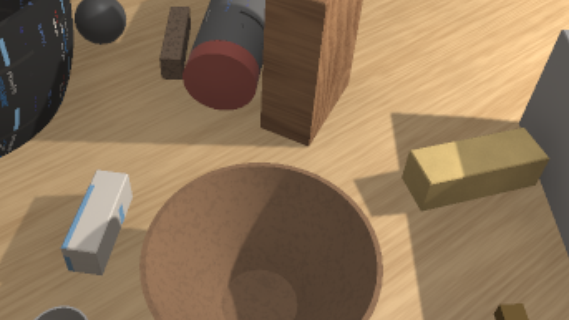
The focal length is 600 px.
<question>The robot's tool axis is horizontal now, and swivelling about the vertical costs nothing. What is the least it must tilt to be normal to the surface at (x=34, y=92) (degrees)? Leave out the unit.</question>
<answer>9</answer>
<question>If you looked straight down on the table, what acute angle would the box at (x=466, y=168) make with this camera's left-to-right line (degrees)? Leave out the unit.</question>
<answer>17</answer>
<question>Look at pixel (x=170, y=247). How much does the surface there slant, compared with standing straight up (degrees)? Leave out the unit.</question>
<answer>35</answer>
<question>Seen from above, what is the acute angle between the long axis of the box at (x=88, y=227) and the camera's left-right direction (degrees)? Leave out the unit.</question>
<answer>83</answer>
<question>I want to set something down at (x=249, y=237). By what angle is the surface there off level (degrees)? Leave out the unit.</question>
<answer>52</answer>
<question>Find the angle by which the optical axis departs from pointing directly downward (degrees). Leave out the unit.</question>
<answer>41</answer>
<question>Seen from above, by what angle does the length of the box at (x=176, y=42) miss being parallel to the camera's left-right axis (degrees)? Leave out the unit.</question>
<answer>89</answer>
